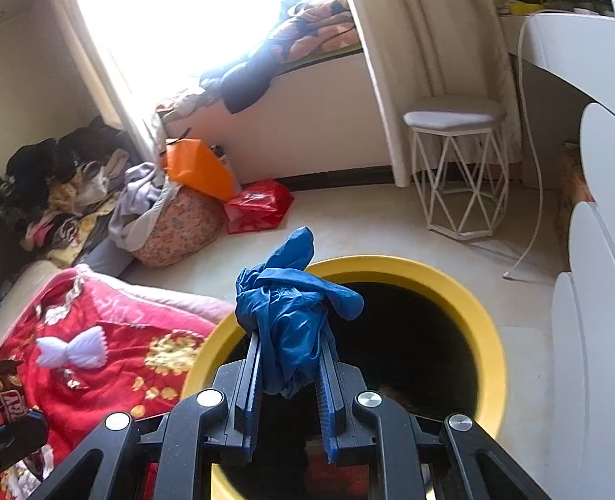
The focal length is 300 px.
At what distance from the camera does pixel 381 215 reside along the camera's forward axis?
4.103 feet

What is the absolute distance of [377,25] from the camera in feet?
2.539

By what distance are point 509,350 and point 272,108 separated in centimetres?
138.1

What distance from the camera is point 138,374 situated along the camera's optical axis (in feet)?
0.963

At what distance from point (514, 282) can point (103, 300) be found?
104.7cm

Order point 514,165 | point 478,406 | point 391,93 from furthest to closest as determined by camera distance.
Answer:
point 514,165
point 391,93
point 478,406

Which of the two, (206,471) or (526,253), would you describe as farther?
(526,253)

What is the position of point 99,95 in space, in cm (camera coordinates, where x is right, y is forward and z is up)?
(-131.6, 141.2, 102.6)

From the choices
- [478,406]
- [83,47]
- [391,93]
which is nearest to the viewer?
[478,406]

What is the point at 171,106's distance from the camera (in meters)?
1.614

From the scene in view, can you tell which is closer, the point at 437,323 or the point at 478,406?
the point at 478,406

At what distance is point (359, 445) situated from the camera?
0.064m

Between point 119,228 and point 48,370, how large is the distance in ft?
4.015

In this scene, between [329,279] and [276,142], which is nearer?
[329,279]

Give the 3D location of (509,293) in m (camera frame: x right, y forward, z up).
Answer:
(0.599, 0.742, -0.117)

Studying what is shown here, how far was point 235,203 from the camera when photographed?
4.987 ft

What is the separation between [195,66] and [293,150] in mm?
995

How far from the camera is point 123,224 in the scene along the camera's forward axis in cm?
139.3

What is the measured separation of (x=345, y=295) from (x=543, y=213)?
1.201 m

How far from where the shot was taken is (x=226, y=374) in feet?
0.295

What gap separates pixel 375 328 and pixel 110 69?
1.980 metres

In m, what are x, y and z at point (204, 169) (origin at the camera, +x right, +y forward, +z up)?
(-0.527, 1.459, 0.424)

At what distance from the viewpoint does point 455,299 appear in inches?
8.94
